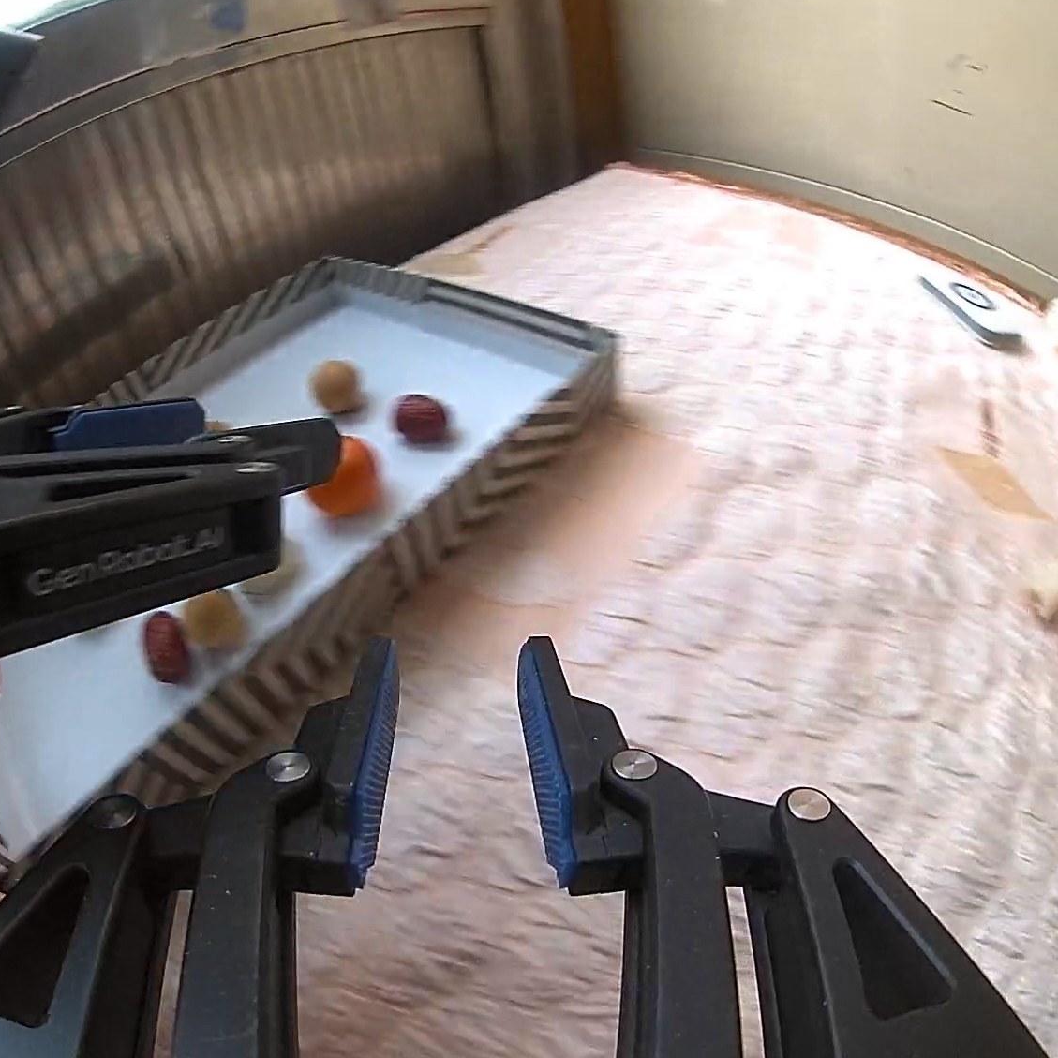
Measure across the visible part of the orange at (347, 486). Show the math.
Real span: about 3.1 cm
Endpoints: (329, 514), (372, 449)
Span in the image = sqrt((372 - 329)^2 + (514 - 449)^2) = 78 px
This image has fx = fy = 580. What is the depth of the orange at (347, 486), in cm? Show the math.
Depth = focal length * real span / span in the image = 580 * 3.1 / 78 = 23.1 cm
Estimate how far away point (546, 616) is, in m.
0.194
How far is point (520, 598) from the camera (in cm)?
20.1
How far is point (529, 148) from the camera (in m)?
0.631
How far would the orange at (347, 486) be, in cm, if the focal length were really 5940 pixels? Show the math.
Depth = focal length * real span / span in the image = 5940 * 3.1 / 78 = 236.1 cm
